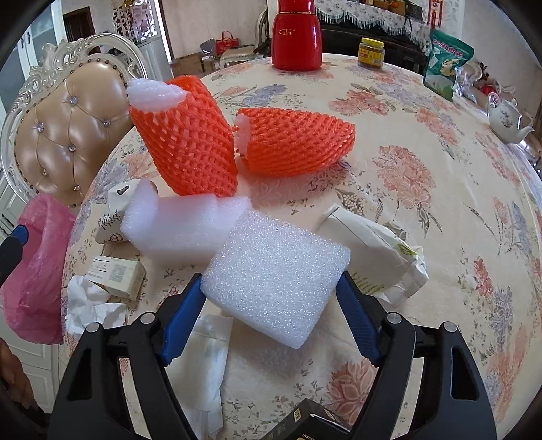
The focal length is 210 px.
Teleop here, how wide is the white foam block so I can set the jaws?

6.5 cm

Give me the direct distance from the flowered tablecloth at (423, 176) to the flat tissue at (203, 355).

30.3 cm

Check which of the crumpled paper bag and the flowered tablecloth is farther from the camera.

the flowered tablecloth

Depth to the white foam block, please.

10.9 cm

